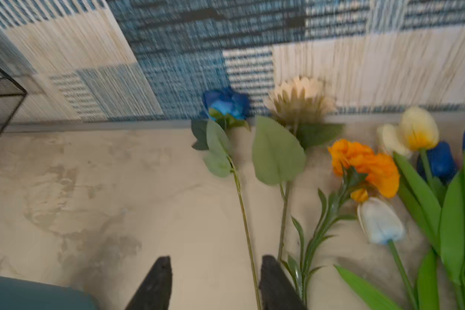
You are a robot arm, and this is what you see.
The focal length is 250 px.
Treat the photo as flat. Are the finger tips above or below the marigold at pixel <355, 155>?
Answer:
In the photo, the finger tips are below the marigold at pixel <355, 155>.
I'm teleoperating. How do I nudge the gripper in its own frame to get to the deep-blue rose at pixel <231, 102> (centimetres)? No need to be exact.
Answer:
In the end effector's own frame, reaching the deep-blue rose at pixel <231, 102> takes a move of 3 centimetres right, 5 centimetres down and 30 centimetres forward.
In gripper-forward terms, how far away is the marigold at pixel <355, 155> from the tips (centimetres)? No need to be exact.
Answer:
17 centimetres forward.
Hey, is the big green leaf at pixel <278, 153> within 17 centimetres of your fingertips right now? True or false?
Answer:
false
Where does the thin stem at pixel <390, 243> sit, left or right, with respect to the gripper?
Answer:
The thin stem at pixel <390, 243>? right.
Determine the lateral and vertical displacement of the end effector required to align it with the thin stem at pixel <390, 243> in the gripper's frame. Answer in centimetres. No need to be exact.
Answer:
Aligning the claw with the thin stem at pixel <390, 243> in the gripper's own frame takes 17 centimetres right and 12 centimetres down.
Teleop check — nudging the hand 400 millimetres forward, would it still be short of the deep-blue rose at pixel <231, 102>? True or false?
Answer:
false
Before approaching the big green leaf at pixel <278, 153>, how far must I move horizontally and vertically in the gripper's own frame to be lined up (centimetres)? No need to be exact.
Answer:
The gripper should go 9 centimetres right and 9 centimetres down.
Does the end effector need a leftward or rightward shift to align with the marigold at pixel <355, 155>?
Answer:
Right!
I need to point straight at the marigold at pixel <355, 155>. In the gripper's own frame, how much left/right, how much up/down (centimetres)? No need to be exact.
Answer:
The sideways and vertical offset from the gripper's axis to the marigold at pixel <355, 155> is 15 centimetres right and 6 centimetres down.
